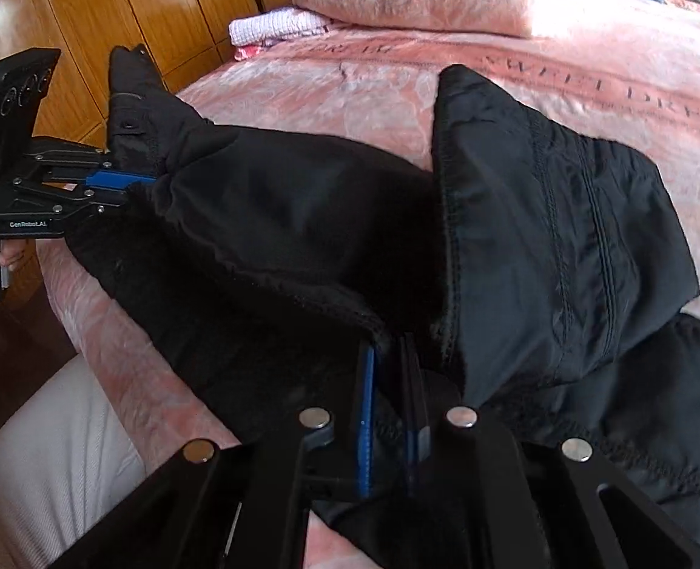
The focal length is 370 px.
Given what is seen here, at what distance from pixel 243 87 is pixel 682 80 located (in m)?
0.74

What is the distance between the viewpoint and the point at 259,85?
0.58 meters

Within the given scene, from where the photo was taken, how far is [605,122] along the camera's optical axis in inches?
11.35

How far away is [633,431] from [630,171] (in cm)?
14.9

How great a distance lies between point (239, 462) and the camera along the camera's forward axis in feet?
0.24

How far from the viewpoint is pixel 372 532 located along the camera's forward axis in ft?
0.48

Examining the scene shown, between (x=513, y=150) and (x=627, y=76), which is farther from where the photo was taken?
(x=627, y=76)

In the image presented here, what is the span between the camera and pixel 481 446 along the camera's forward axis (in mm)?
68

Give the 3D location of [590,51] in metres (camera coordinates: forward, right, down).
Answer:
(0.410, 0.374, -0.366)

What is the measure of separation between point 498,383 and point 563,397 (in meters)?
0.06

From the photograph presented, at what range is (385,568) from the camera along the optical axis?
0.442ft

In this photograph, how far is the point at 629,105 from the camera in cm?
29.5

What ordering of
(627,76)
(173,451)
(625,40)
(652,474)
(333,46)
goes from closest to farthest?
(652,474) < (173,451) < (627,76) < (625,40) < (333,46)

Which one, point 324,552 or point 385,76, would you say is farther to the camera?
point 385,76

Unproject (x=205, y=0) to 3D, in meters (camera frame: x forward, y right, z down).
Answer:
(1.509, -0.856, -1.536)

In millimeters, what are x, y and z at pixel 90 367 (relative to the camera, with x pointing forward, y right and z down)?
(279, -243, 81)

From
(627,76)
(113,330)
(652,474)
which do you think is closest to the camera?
(652,474)

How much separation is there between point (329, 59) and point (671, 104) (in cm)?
55.2

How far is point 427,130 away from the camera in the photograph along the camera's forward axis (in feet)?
1.12

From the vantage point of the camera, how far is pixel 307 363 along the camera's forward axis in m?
0.21

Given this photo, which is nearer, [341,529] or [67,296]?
[341,529]

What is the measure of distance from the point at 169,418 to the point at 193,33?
209.7 cm

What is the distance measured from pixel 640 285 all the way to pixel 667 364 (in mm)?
48
